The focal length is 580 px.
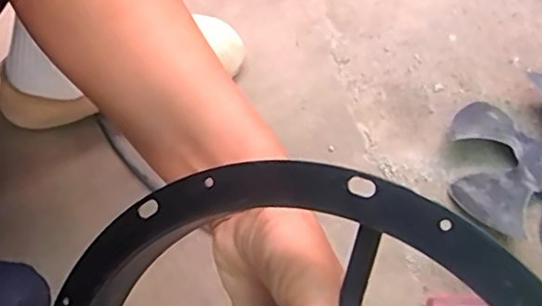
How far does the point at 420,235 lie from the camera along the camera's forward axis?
0.202 meters

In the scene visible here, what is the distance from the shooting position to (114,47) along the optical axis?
30.7 centimetres

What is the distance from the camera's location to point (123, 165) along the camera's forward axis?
0.565 metres

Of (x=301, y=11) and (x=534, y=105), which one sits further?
(x=301, y=11)

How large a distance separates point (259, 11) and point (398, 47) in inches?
6.37

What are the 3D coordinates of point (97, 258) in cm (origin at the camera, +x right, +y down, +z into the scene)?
(-7.6, 4.6, 25.1)

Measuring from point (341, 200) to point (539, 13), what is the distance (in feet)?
1.823

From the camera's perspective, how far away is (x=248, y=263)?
0.943 ft

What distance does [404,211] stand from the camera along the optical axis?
0.667 feet

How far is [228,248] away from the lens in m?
0.296

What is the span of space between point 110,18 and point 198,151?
3.32 inches

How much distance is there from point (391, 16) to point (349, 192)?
0.502m

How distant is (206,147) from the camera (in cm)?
30.2

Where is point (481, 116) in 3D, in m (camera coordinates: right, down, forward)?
(0.207, -0.036, 0.581)

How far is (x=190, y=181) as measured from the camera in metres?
0.236

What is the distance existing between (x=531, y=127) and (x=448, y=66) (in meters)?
0.107

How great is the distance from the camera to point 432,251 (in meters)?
0.201

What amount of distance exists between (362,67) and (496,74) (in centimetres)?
14.0

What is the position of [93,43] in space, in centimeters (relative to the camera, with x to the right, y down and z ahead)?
(-9.5, -5.8, 30.8)
